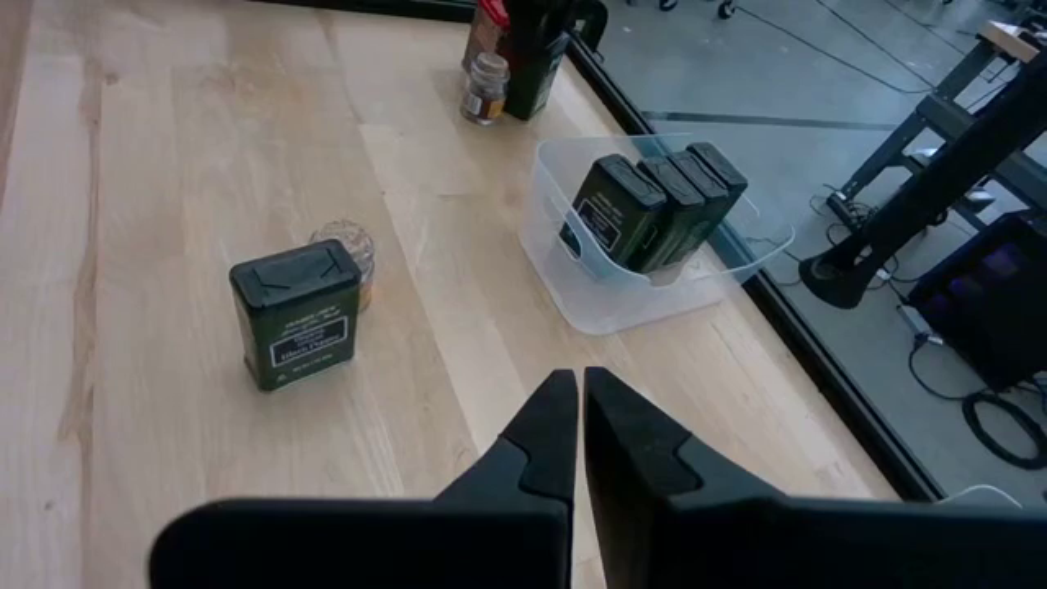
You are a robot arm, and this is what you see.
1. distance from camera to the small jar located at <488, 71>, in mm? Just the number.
505
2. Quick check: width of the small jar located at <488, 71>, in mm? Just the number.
38
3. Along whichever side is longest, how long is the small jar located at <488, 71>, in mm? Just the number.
66
